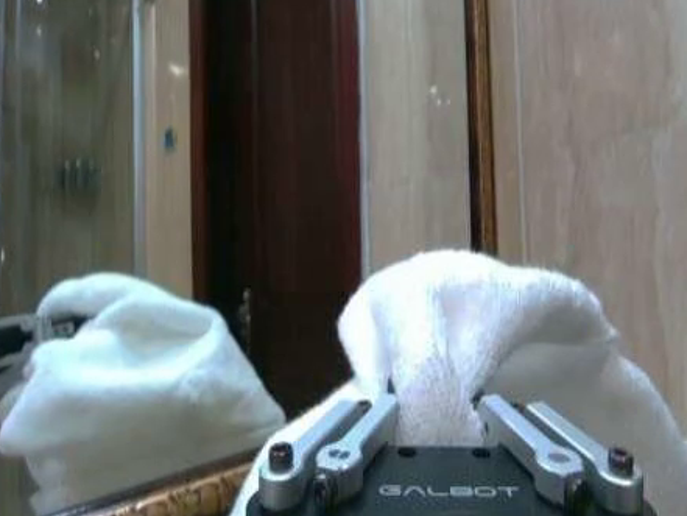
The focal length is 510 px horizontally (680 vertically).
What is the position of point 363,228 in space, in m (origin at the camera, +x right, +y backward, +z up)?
(0.042, -1.050, 0.046)

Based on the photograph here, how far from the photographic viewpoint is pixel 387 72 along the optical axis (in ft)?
3.343

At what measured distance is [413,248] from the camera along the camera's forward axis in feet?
3.105

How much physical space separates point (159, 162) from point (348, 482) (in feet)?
6.233

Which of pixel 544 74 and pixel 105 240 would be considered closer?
pixel 544 74

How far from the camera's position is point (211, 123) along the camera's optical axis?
60.89 inches

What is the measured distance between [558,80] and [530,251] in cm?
20.2

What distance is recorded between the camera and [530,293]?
8.14 inches

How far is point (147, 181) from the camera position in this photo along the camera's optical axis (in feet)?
6.475

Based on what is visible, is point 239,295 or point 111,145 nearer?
point 239,295

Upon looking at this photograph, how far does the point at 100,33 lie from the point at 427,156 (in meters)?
1.694

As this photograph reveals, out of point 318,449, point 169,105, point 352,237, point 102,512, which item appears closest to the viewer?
point 318,449

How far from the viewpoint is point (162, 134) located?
73.75 inches

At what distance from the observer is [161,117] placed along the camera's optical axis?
1886 mm

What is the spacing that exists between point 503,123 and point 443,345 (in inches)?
26.36

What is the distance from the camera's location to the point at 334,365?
1202 mm

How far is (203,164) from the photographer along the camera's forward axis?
1530mm

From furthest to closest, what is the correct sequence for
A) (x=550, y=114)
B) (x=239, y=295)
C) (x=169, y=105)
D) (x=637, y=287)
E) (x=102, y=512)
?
(x=169, y=105), (x=239, y=295), (x=550, y=114), (x=637, y=287), (x=102, y=512)

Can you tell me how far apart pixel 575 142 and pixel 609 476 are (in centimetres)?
66.1

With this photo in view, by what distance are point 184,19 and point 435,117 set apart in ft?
3.757

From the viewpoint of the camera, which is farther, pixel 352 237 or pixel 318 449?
pixel 352 237

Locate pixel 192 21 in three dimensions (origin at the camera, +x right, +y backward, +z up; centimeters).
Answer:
(-45.3, -155.9, 53.7)

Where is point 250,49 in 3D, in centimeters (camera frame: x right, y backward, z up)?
(-28.5, -156.9, 48.1)
